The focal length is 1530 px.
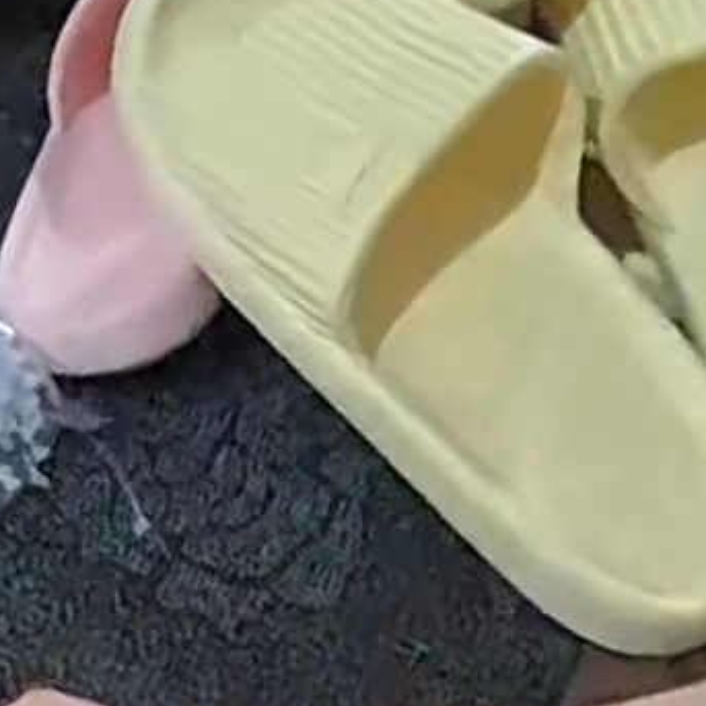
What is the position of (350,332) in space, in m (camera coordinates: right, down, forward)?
(-0.001, -0.006, 0.445)

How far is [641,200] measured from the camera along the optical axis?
50.3 centimetres

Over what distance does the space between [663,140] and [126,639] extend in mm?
234

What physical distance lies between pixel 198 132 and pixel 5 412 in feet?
0.345

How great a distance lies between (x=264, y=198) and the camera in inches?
17.92

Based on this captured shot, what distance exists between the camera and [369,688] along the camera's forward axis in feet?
1.420

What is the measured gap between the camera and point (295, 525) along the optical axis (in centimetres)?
46.7

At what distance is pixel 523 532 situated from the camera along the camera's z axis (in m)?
0.444

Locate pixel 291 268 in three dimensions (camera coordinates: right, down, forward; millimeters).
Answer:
(-18, -25, 452)

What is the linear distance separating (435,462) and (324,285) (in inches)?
2.36

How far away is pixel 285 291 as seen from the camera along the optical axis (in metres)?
0.455

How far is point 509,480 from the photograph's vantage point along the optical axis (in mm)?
447

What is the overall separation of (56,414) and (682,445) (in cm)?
18.7

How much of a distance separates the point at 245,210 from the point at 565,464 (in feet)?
0.388

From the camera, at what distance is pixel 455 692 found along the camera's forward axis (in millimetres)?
434

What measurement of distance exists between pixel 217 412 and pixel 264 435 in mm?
18

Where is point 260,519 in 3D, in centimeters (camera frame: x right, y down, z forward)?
(-2.8, 5.1, 46.8)

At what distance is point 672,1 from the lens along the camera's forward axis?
0.486 metres
